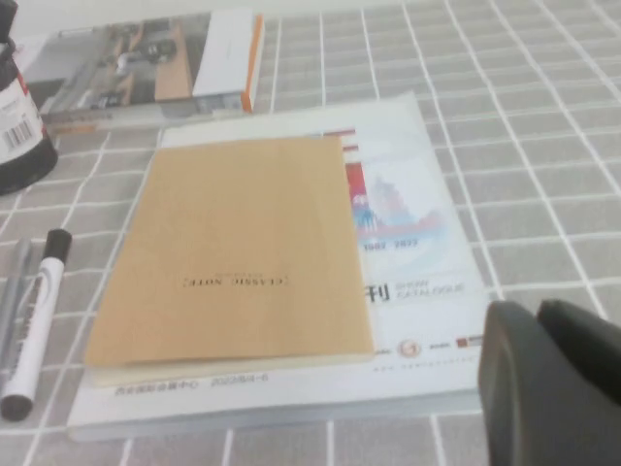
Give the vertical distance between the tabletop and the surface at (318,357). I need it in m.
0.016 meters

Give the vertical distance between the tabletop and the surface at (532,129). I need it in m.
0.000 meters

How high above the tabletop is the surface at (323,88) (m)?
0.000 meters

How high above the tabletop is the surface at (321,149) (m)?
0.021 meters

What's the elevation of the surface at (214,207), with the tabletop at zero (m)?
0.023 meters

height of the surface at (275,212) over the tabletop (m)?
0.022 meters

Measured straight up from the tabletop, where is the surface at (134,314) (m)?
0.027 meters

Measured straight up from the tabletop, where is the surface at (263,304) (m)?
0.022 meters

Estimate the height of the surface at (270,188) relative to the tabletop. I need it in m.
0.022 meters

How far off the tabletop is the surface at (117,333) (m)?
0.027 meters

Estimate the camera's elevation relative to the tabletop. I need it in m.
0.251 meters

